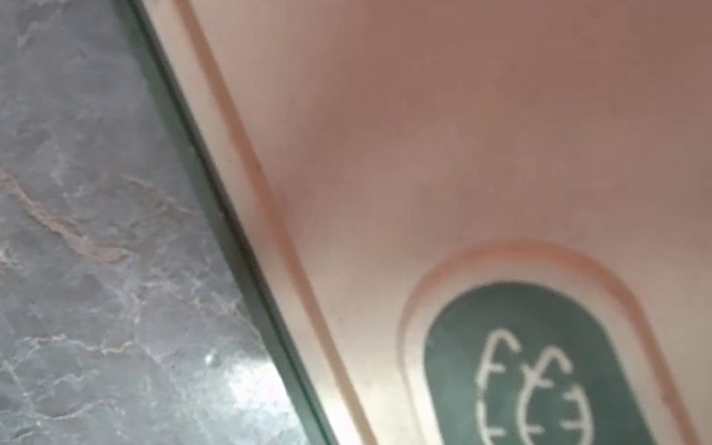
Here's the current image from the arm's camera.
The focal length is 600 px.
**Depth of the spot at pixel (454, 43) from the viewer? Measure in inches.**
~3.0 inches

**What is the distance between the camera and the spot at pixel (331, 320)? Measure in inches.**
~3.7 inches

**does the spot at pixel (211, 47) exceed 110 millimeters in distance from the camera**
no

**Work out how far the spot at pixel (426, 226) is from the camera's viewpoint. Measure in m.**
~0.085 meters

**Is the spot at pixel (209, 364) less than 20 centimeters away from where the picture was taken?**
yes

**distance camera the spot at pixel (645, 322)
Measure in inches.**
~3.2 inches

